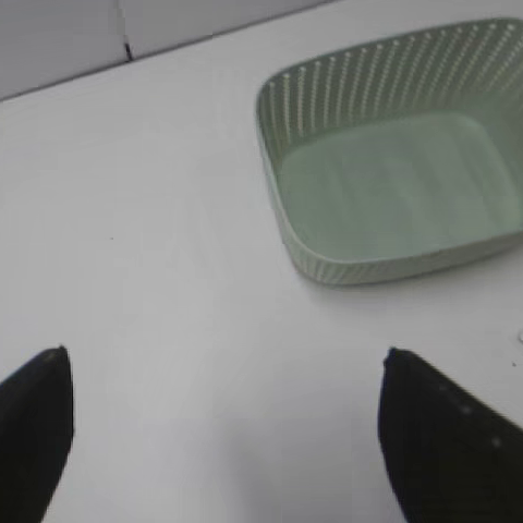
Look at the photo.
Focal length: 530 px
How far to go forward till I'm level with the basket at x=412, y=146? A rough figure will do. 34 centimeters.
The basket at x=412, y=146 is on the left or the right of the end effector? Right.
